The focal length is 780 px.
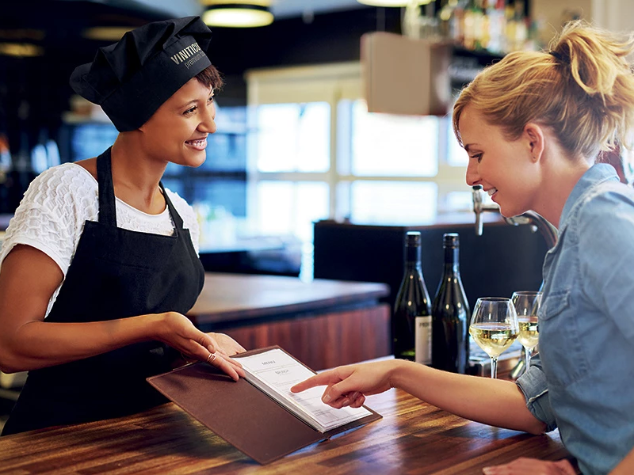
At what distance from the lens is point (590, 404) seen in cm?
120

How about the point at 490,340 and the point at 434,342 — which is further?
the point at 434,342

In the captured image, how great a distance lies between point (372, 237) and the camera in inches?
125

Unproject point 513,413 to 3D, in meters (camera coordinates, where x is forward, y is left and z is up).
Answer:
(1.47, -0.37, -0.33)

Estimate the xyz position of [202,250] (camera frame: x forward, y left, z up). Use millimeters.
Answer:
(5861, 861, -98)

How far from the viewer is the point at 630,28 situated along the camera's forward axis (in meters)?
5.26

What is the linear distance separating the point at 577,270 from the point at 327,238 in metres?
2.24

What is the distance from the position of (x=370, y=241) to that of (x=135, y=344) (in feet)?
5.13

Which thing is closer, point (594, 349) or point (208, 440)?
point (594, 349)

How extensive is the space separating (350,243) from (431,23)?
2.14 meters

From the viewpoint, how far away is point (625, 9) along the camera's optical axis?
5.33 m

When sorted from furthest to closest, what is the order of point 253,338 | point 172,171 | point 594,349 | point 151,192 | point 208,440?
point 172,171 → point 253,338 → point 151,192 → point 208,440 → point 594,349

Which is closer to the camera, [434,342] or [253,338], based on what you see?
[434,342]

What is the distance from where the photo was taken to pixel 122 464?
4.15ft

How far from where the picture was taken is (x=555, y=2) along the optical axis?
5.94 m

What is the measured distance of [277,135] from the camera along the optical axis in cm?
859

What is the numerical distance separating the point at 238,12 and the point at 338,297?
2.58m

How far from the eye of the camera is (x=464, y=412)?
58.9 inches

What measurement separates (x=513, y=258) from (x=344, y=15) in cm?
497

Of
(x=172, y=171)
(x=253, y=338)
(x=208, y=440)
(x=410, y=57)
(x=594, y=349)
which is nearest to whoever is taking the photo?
(x=594, y=349)

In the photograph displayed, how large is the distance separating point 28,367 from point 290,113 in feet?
22.8

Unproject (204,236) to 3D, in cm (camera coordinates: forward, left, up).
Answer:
(608, 88, 1)

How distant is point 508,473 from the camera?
1.23 m
